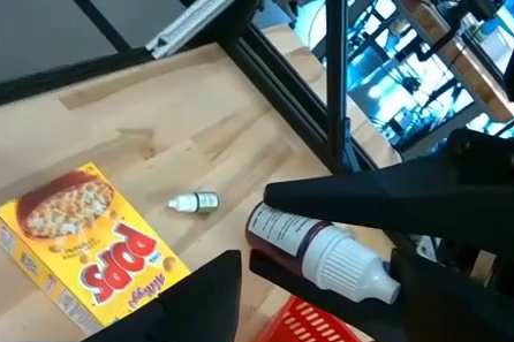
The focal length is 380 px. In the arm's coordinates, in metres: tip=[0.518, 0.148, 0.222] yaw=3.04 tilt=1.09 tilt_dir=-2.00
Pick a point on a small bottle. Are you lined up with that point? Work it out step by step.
Small bottle: pixel (315, 249)
Going straight down, the gripper lands at: (324, 267)
Offset right in the picture ~ -0.006 m
Offset up in the picture ~ 0.002 m
Picture right, in the arm's axes = (cos(yaw), sin(yaw)) = (cos(3.04), sin(3.04)) = (-0.995, 0.101)
Picture up, in the arm's axes = (-sin(yaw), cos(yaw)) = (-0.101, -0.995)
Move = offset right * picture right + offset up * picture up = -0.006 * (-0.995, 0.101) + 0.002 * (-0.101, -0.995) = (0.006, -0.003) m
Goal = tip + move = (0.518, 0.148) + (0.006, -0.003) = (0.524, 0.145) m
Length of the move = sqrt(0.006**2 + (-0.003)**2) = 0.007 m
Lined up (within 0.02 m)? 0.007 < 0.02, so yes
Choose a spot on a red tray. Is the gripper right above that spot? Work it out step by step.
Red tray: pixel (304, 337)
Going straight down, the gripper lands at: (324, 267)
Offset right in the picture ~ 0.143 m (as if seen from straight overhead; perspective puts the point's pixel left of the landing spot)
Offset up in the picture ~ 0.059 m (as if seen from straight overhead; perspective puts the point's pixel below the landing spot)
Picture right, in the arm's axes = (cos(yaw), sin(yaw)) = (cos(3.04), sin(3.04)) = (-0.995, 0.101)
Picture up, in the arm's axes = (-sin(yaw), cos(yaw)) = (-0.101, -0.995)
Move = offset right * picture right + offset up * picture up = 0.143 * (-0.995, 0.101) + 0.059 * (-0.101, -0.995) = (-0.148, -0.044) m
Goal = tip + move = (0.518, 0.148) + (-0.148, -0.044) = (0.370, 0.104) m
Length of the move = sqrt((-0.148)**2 + (-0.044)**2) = 0.154 m
Lined up (within 0.02 m)? 0.154 >= 0.02, so no
